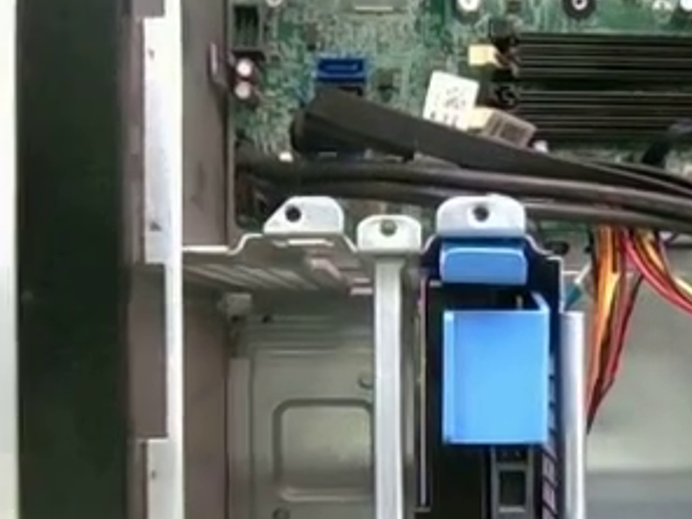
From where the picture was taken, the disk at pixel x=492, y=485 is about 0.18 meters away.
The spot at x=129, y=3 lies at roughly 0.18 meters from the camera.
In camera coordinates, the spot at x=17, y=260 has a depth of 0.17 meters.
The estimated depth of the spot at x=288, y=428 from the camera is 0.33 meters.
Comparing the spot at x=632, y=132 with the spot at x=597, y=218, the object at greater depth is the spot at x=632, y=132.
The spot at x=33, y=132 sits 0.17 meters from the camera.
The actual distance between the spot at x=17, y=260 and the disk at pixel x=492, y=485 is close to 0.10 meters.
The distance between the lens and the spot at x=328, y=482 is 0.33 meters.
